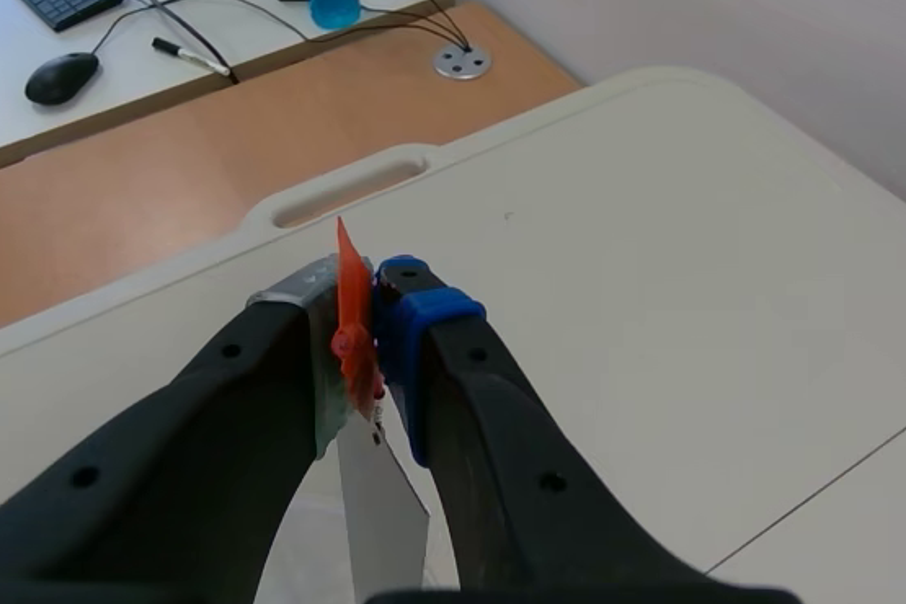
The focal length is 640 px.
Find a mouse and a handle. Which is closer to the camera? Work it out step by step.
Mouse: pixel (57, 80), depth ≈ 78.5 cm
Handle: pixel (399, 164), depth ≈ 40.8 cm
Depths: 40.8 < 78.5
Closer to the camera: handle
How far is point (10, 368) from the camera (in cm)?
31.6
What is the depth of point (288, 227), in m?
0.381
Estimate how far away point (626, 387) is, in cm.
30.0
